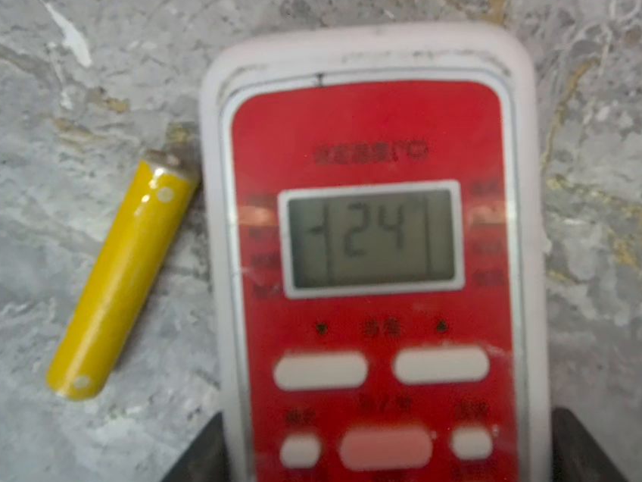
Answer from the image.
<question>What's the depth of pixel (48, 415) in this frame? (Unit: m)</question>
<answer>~0.114 meters</answer>
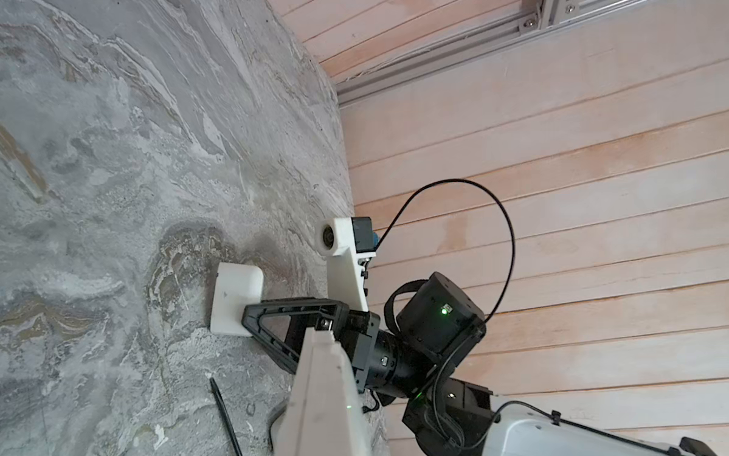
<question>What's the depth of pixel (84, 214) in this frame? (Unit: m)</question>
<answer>~0.229 meters</answer>
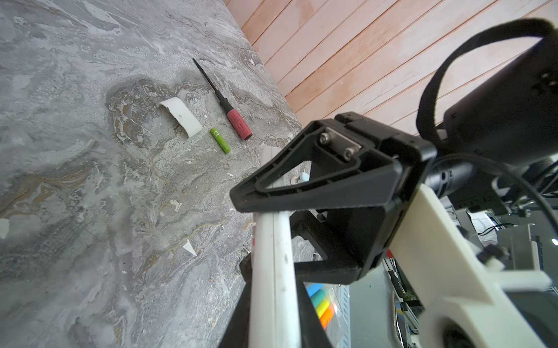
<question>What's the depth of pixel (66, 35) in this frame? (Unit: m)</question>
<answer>~0.206 meters</answer>
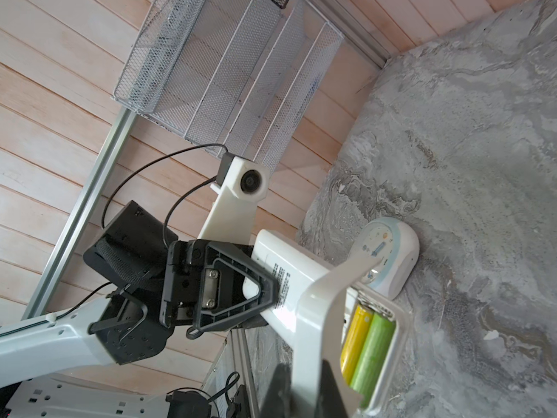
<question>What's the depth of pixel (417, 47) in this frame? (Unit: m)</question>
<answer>~0.560 meters</answer>
